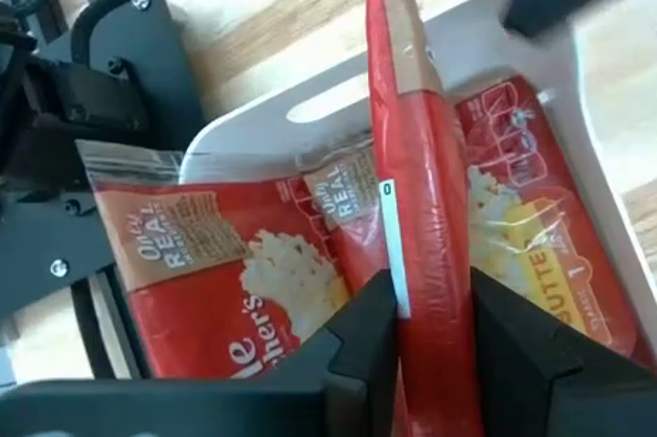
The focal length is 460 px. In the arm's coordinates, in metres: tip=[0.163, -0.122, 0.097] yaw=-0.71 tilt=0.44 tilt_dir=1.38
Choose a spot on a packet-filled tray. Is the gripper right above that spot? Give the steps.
Packet-filled tray: pixel (533, 167)
Going straight down, the gripper lands at: (425, 287)
Gap right in the image: about 0.032 m
Gap up in the image: about 0.038 m
Image right, in the arm's axes = (cos(yaw), sin(yaw)) = (cos(-0.71), sin(-0.71)) = (0.758, -0.652)
Image up, in the arm's axes = (-sin(yaw), cos(yaw)) = (0.652, 0.758)
Move = gap right * image right + gap up * image up = 0.032 * (0.758, -0.652) + 0.038 * (0.652, 0.758) = (0.049, 0.008) m
Goal = tip + move = (0.163, -0.122) + (0.049, 0.008) = (0.212, -0.114) m
Distance to move = sqrt(0.049^2 + 0.008^2) = 0.050 m
Lined up (within 0.02 m)? 0.050 >= 0.02, so no
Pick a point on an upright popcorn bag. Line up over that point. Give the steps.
Upright popcorn bag: pixel (414, 218)
Going straight down, the gripper lands at: (425, 287)
Gap right in the image: about 0.001 m
Gap up in the image: about 0.016 m
Image right, in the arm's axes = (cos(yaw), sin(yaw)) = (cos(-0.71), sin(-0.71)) = (0.758, -0.652)
Image up, in the arm's axes = (-sin(yaw), cos(yaw)) = (0.652, 0.758)
Move = gap right * image right + gap up * image up = 0.001 * (0.758, -0.652) + 0.016 * (0.652, 0.758) = (0.011, 0.011) m
Goal = tip + move = (0.163, -0.122) + (0.011, 0.011) = (0.174, -0.111) m
Distance to move = sqrt(0.011^2 + 0.011^2) = 0.016 m
Lined up before the move (within 0.02 m)? 0.016 < 0.02, so yes
